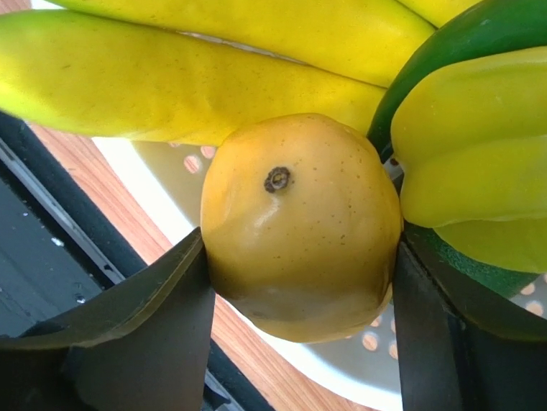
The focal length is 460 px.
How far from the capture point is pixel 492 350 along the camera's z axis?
61 millimetres

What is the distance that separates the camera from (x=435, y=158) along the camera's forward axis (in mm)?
125

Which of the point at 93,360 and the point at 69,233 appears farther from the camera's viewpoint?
the point at 69,233

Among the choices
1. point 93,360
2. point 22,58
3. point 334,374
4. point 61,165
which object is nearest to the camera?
point 93,360

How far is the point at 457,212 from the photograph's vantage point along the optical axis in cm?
11.7

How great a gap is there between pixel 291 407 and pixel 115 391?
276 mm

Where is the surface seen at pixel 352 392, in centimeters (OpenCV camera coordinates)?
(3.1, 7.3, 18.2)

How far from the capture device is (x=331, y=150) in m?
0.119

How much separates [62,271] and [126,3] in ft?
0.775

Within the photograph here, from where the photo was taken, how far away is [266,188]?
11.4cm

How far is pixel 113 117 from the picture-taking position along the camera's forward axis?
0.123m

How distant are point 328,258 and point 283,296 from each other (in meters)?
0.016

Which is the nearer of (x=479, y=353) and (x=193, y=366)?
(x=479, y=353)

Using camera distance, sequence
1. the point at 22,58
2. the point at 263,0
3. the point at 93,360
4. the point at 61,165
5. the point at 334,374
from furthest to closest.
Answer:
the point at 61,165 > the point at 334,374 > the point at 263,0 > the point at 22,58 > the point at 93,360

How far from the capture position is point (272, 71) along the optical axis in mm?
155

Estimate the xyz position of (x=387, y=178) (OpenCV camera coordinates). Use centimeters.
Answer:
(3.3, -0.8, 13.0)

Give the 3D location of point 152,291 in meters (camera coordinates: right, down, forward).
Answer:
(-0.024, 0.017, 0.096)

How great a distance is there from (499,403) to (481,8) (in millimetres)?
102

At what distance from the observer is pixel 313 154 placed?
4.61 inches

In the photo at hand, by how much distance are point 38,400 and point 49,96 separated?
73 millimetres

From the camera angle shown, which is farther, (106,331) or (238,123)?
(238,123)

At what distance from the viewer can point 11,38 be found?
0.323 ft
